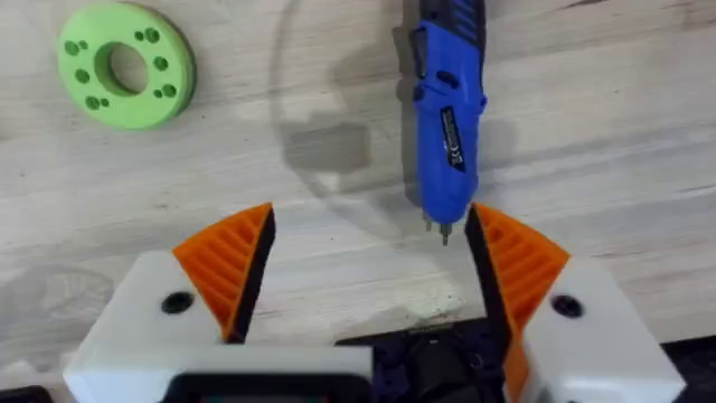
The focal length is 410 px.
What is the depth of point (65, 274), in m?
0.372
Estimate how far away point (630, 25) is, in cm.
31.9
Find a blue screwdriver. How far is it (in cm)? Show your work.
Location: (449, 35)
Endpoints: (417, 122), (478, 121)
Size in the image = √((478 − 417)² + (122 − 121)²) = 61 px
Physical size ≈ 4.5 cm
Depth = focal length × physical size ÷ size in the image = 410 × 4.5 ÷ 61 = 30.2 cm
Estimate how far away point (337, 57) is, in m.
0.317
